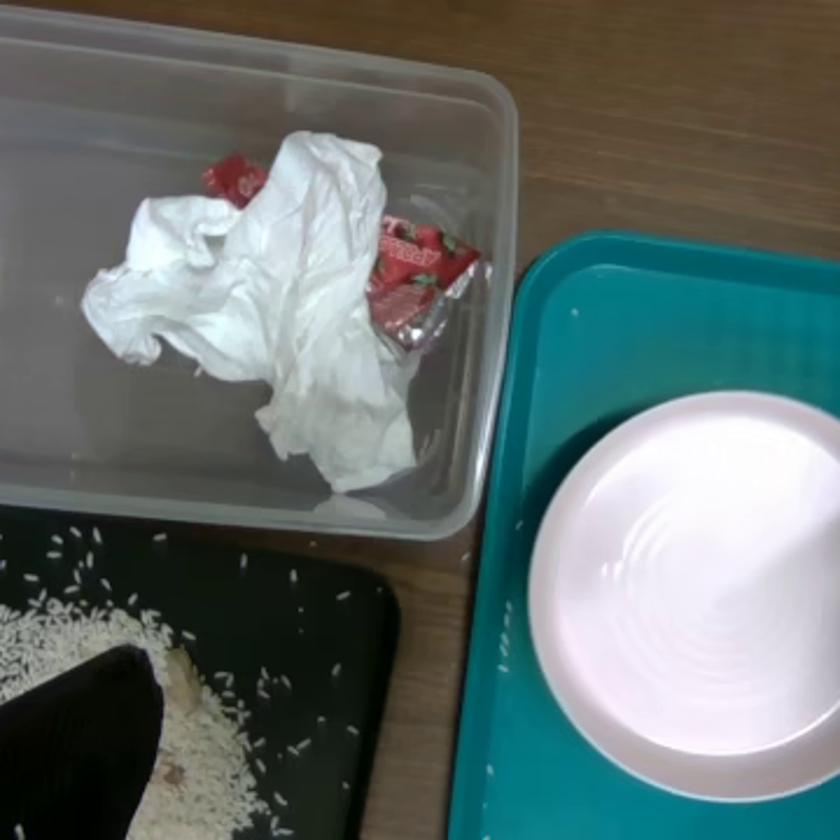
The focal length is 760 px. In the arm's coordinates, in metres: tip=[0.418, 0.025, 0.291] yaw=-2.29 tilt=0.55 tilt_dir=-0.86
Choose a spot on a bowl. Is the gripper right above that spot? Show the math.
Bowl: at (733, 533)
Going straight down, the gripper lands at: (469, 535)
Error right in the image ≈ 0.131 m
Error up in the image ≈ 0.004 m
Image right, in the arm's axes = (cos(yaw), sin(yaw)) = (cos(-2.29), sin(-2.29)) = (-0.659, -0.752)
Image up, in the arm's axes = (-sin(yaw), cos(yaw)) = (0.752, -0.659)
Move = error right × image right + error up × image up = 0.131 × (-0.659, -0.752) + 0.004 × (0.752, -0.659) = (-0.083, -0.101) m
Goal = tip + move = (0.418, 0.025) + (-0.083, -0.101) = (0.335, -0.076) m
Distance to move = √((-0.083)² + (-0.101)²) = 0.131 m
Lined up (within 0.02 m)? 0.131 ≥ 0.02, so no
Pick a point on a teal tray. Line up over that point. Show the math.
Teal tray: at (654, 318)
Going straight down, the gripper lands at: (469, 535)
Error right in the image ≈ 0.096 m
Error up in the image ≈ 0.116 m
Image right, in the arm's axes = (cos(yaw), sin(yaw)) = (cos(-2.29), sin(-2.29)) = (-0.659, -0.752)
Image up, in the arm's axes = (-sin(yaw), cos(yaw)) = (0.752, -0.659)
Move = error right × image right + error up × image up = 0.096 × (-0.659, -0.752) + 0.116 × (0.752, -0.659) = (0.024, -0.149) m
Goal = tip + move = (0.418, 0.025) + (0.024, -0.149) = (0.442, -0.124) m
Distance to move = √(0.024² + (-0.149)²) = 0.151 m
Already lined up (within 0.02 m)? 0.151 ≥ 0.02, so no
